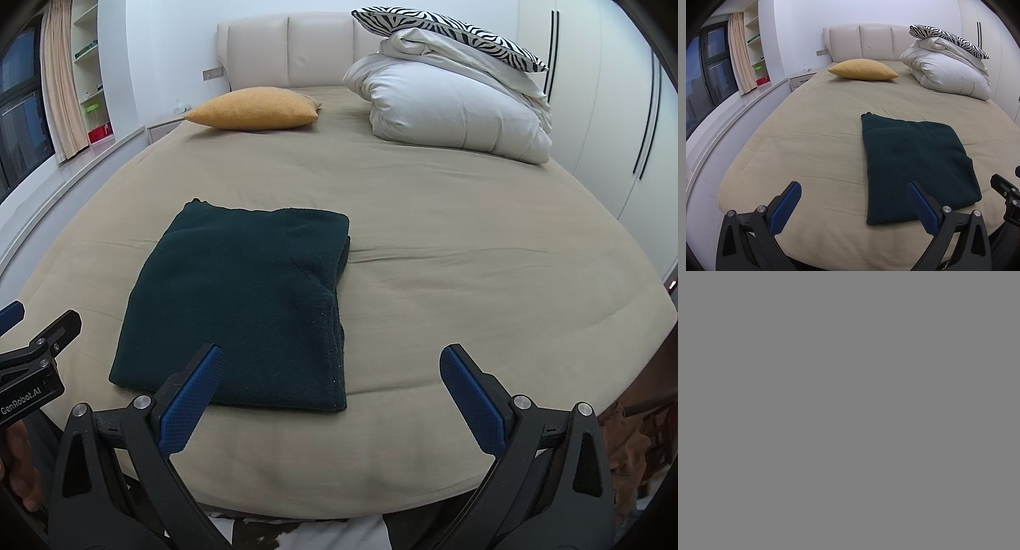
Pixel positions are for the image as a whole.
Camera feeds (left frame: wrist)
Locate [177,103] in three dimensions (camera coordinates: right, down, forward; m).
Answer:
(-1.290, -1.421, 1.557)

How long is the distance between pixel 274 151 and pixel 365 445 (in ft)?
2.019

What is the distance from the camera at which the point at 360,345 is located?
0.786 feet

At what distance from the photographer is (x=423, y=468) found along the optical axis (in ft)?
0.517

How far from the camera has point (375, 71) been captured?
2.017ft

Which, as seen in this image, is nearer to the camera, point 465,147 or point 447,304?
point 447,304

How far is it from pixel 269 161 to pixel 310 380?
0.493 meters

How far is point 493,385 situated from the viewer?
7.7cm

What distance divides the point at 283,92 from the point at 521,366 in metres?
0.917

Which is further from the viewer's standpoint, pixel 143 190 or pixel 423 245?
pixel 143 190

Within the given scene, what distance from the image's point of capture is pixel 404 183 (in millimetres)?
466

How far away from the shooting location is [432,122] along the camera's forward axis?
564 mm

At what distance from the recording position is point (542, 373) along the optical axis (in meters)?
0.205

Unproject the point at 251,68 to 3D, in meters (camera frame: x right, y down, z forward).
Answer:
(-0.577, -1.449, 1.366)

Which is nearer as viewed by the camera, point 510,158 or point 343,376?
point 343,376

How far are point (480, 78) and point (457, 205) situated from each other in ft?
1.589

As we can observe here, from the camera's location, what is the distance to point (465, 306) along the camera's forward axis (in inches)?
10.68
